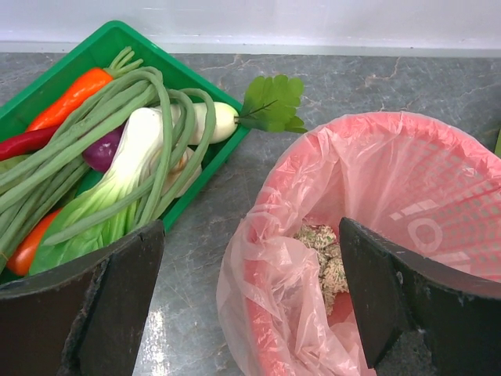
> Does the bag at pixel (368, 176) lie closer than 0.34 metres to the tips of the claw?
Yes.
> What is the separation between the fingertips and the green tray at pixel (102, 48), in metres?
Approximately 0.399 metres.
